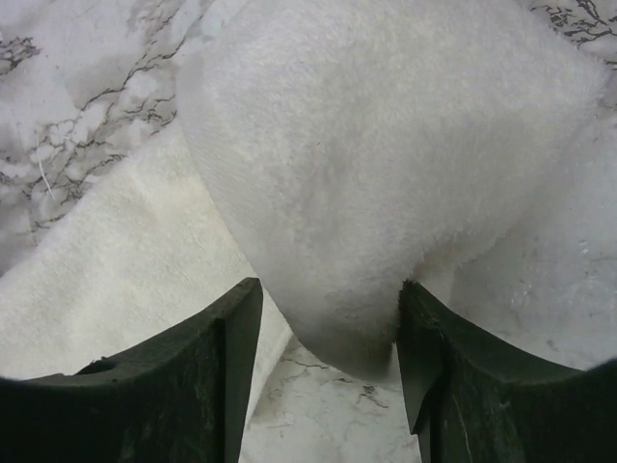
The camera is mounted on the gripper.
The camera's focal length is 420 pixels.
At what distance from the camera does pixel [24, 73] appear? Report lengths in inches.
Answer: Its depth is about 10.7 inches.
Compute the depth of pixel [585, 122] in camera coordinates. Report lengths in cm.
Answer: It's 13.6 centimeters away.
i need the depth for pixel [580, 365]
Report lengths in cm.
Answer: Estimated at 15.2 centimeters.
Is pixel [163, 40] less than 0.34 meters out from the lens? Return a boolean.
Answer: True
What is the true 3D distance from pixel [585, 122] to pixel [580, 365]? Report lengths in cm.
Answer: Just about 9.2 centimeters.
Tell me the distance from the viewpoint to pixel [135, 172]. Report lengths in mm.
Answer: About 213 millimeters from the camera.
